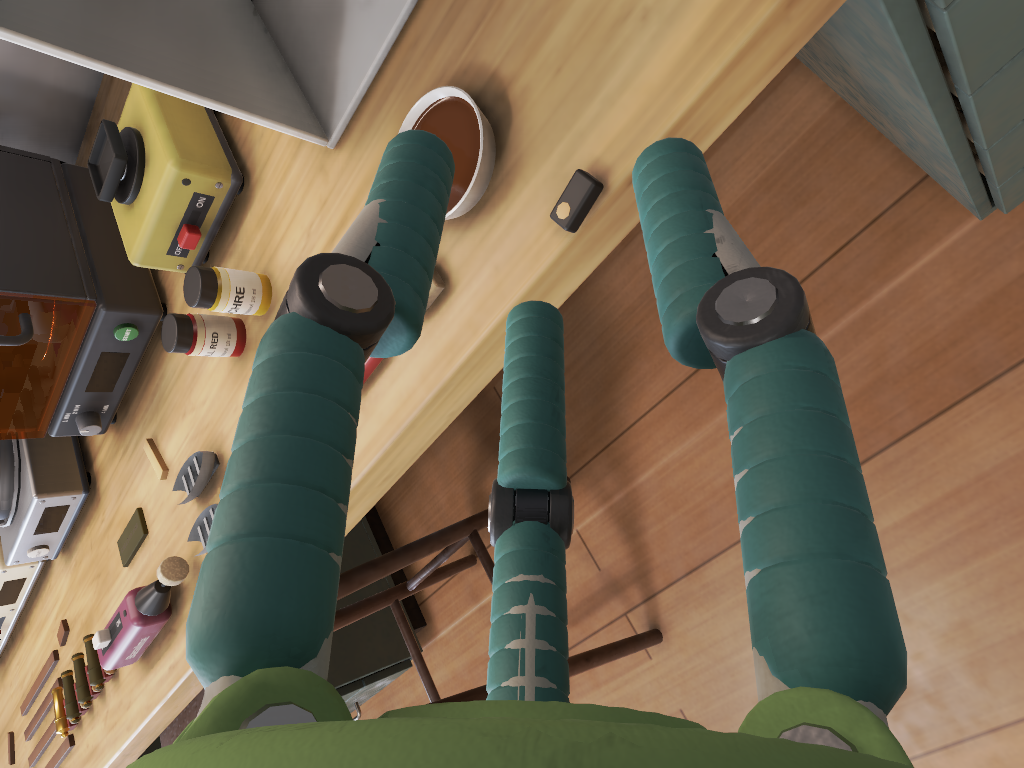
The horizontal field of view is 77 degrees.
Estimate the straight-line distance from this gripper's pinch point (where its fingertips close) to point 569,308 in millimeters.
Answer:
1241

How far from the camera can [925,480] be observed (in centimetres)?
93.7

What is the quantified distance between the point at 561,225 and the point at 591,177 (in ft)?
0.082

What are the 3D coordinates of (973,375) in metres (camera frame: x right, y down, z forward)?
(0.651, -0.012, 0.901)

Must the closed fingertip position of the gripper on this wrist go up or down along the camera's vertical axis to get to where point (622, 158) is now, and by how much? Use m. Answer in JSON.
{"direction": "up", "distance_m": 0.076}

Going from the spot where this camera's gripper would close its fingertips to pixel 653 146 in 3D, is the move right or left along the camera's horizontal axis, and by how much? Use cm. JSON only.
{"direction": "right", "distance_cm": 2.1}

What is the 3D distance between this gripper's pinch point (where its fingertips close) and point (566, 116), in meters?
0.206

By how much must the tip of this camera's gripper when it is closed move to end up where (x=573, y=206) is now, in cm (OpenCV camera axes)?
(2.2, -5.6, 16.4)

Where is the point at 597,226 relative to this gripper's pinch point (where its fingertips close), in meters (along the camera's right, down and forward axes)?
(0.035, -0.051, 0.179)

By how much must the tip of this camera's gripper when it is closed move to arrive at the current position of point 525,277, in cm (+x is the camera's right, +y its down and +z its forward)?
(0.1, -2.9, 19.3)

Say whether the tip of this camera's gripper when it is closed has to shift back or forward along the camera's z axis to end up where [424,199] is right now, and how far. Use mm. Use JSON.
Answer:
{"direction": "back", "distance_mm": 21}

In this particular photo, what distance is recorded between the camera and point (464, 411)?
1.557 metres

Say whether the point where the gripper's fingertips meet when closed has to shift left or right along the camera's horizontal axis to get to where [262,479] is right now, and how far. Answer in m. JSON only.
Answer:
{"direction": "left", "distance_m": 0.032}

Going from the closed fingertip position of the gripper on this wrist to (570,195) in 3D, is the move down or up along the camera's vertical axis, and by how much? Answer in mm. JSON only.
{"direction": "up", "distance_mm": 61}

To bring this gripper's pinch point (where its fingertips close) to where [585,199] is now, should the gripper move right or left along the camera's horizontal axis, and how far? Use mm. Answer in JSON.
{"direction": "right", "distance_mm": 28}

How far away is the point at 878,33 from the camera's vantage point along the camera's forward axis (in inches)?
17.16

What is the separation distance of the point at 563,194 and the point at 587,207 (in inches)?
0.51

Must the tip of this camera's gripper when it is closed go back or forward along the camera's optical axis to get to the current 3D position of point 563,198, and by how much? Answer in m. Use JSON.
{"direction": "forward", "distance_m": 0.167}

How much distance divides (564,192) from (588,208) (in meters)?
0.013

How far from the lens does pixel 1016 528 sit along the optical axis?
0.868 m
